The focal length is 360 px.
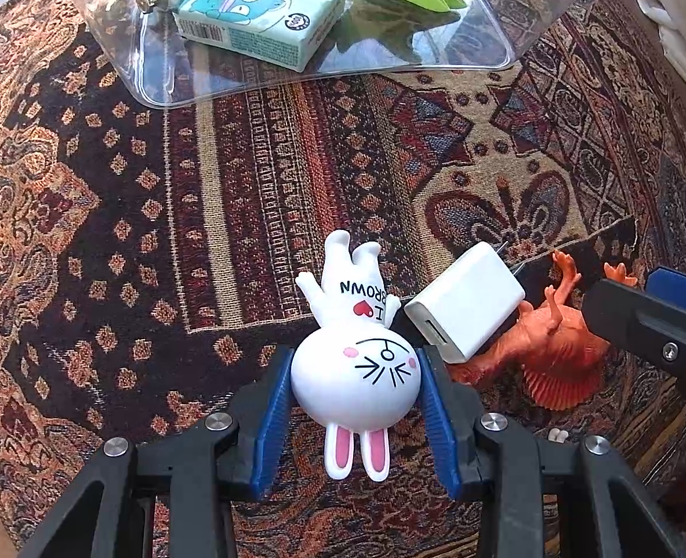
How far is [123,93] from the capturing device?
13.5 cm

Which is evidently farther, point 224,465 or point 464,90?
point 464,90

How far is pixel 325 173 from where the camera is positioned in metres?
0.14

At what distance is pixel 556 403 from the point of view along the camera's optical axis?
5.60 inches

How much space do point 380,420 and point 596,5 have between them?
0.39 m

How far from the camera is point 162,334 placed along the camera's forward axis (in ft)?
0.42

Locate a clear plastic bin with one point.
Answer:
(476, 46)

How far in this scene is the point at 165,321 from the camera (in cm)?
13.0

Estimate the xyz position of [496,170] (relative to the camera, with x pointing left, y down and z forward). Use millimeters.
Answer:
(-74, -52, 156)

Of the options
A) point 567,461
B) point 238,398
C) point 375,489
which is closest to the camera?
point 567,461

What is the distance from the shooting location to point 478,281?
5.11 inches

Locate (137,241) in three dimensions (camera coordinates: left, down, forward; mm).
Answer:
(86, -15, 131)

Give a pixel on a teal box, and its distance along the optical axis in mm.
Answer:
(261, 14), 119 mm

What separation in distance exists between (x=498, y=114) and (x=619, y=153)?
0.323 feet

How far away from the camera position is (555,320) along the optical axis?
0.437 feet

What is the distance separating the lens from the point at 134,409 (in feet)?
0.41

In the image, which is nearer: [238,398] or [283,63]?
[238,398]

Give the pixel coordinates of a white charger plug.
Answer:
(467, 310)

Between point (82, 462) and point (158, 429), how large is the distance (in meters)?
0.05
